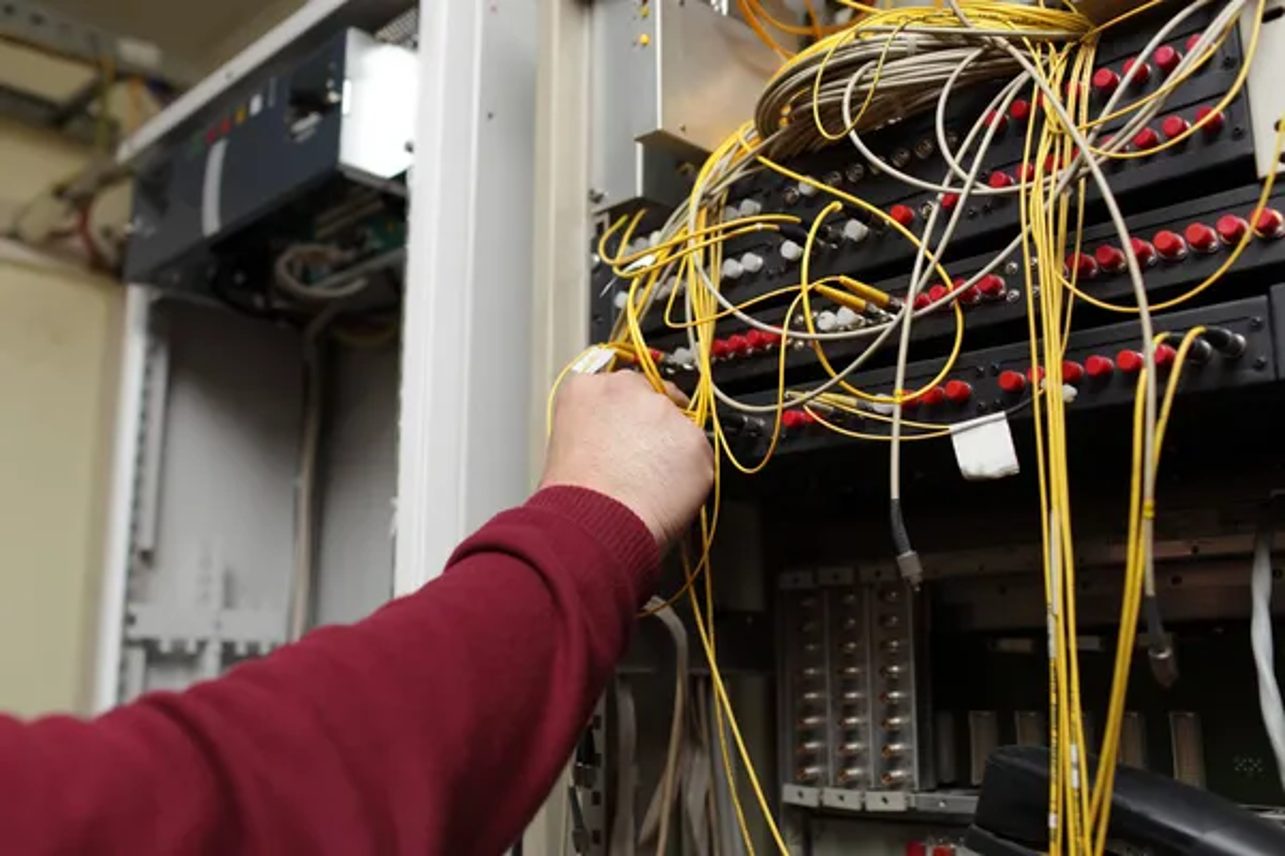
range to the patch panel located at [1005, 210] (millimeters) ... 1094
